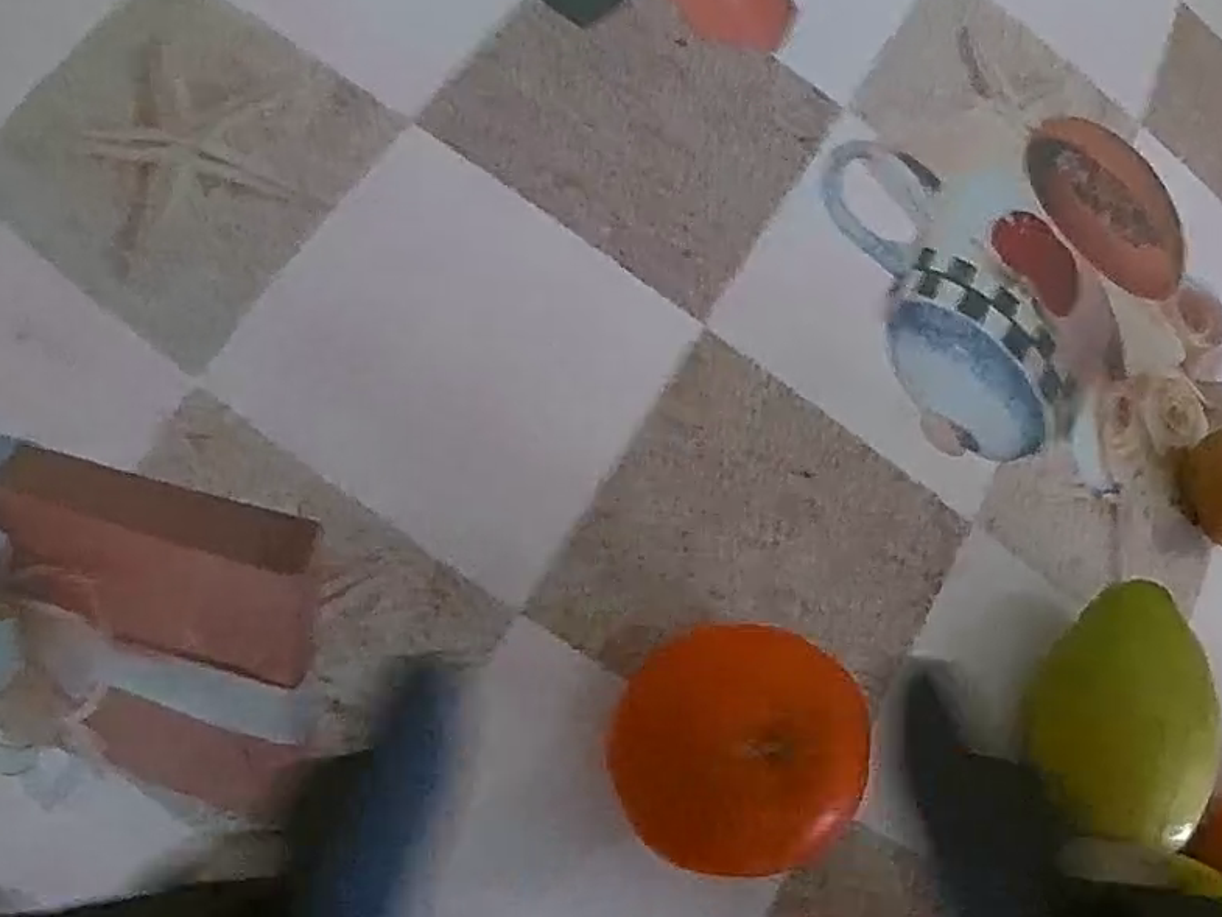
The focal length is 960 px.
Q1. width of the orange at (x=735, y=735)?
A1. 1.5 inches

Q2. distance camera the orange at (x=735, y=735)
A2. 5.1 inches

